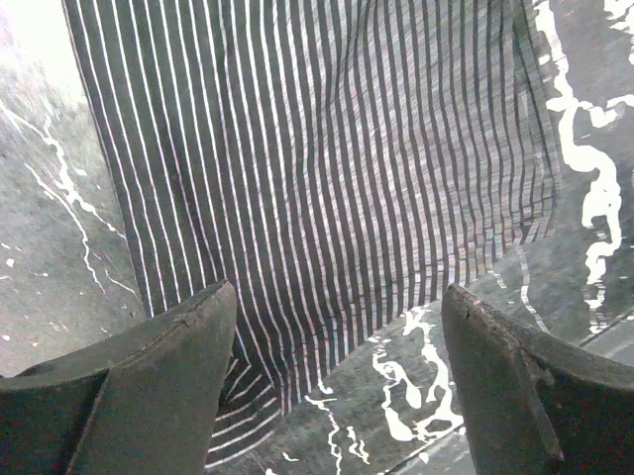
Input: what's the forward distance to the striped cloth located at (326, 129) from the fingertips along the gripper's pointing direction
Output: 6.4cm
Input: Within 5cm, is the end effector aimed at the striped cloth located at (326, 129)?
Output: yes
